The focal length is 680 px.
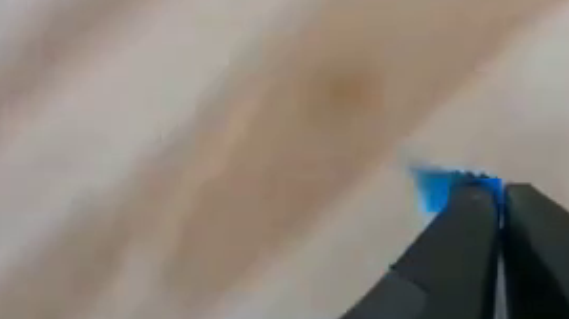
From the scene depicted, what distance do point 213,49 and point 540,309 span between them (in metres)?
0.110

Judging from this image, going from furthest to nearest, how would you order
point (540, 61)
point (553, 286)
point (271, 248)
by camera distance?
point (271, 248) > point (540, 61) > point (553, 286)

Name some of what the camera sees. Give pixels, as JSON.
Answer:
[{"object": "blue-and-white candy", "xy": [435, 192]}]

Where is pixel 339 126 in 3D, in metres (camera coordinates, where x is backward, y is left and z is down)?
(-0.162, -0.013, -0.008)

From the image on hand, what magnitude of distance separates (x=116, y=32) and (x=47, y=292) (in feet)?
0.222

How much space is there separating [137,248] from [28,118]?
0.041 meters

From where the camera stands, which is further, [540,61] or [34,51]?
[34,51]

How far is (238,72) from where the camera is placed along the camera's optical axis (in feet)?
0.545

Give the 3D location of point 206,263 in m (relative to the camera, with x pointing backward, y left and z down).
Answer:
(-0.177, 0.018, 0.025)

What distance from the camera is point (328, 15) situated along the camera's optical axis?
15.8cm

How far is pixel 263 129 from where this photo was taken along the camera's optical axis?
16.7 cm

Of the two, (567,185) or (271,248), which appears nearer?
(567,185)

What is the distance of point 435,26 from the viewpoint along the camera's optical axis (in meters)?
0.152

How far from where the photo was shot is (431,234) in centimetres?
8.4

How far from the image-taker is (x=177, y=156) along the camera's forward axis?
0.570 ft

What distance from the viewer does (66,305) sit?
0.618ft

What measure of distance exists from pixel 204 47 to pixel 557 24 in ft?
0.272

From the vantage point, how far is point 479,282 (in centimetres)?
7.1
